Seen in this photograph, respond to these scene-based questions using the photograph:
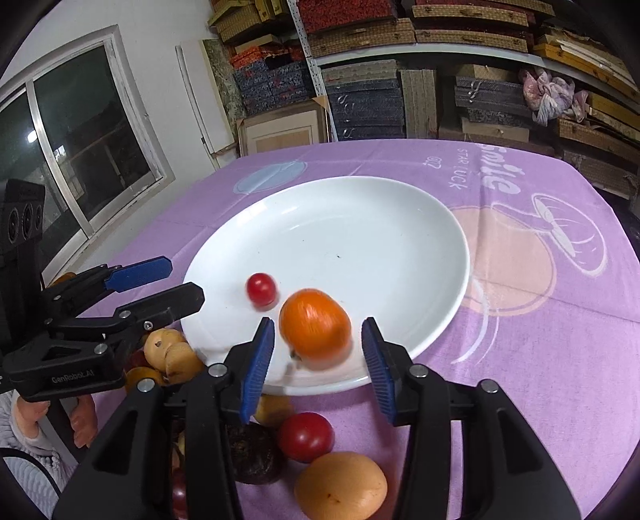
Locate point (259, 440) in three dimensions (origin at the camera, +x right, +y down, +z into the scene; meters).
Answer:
(-0.033, 0.103, 0.112)

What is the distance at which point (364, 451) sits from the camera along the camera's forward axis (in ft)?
0.369

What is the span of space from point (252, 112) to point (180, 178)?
2.214 feet

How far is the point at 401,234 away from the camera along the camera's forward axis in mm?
231

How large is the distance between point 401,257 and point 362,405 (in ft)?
0.429

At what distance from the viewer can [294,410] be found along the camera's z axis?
0.135m

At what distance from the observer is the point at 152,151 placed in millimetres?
1099

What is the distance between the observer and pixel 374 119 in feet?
3.617

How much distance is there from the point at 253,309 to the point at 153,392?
0.150 meters

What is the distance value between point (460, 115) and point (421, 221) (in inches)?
44.36

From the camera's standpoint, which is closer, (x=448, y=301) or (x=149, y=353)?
(x=448, y=301)

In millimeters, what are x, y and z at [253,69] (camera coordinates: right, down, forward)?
(-412, -1256, 1182)

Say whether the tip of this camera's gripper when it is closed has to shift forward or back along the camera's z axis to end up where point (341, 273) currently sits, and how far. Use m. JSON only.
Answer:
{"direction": "forward", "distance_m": 0.086}

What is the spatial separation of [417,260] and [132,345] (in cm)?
21.3

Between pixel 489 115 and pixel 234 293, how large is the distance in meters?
1.229

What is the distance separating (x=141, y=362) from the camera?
17.3cm

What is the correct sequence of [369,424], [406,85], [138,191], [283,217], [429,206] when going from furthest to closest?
[138,191]
[406,85]
[283,217]
[429,206]
[369,424]

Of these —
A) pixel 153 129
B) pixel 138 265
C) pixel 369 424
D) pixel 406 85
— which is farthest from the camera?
pixel 153 129

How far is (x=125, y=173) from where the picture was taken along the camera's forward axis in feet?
3.647

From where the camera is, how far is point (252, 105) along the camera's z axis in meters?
1.382

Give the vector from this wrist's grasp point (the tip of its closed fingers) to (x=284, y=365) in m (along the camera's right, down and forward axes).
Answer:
(-0.023, 0.033, 0.027)

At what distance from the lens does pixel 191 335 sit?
0.162 m

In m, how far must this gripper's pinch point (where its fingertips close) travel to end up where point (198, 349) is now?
0.090

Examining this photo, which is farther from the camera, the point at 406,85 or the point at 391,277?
the point at 406,85

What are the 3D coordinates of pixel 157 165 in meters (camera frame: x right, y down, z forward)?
(-0.955, -0.589, 1.156)

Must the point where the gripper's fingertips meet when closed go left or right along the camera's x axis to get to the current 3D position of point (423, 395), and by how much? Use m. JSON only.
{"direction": "right", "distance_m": 0.032}
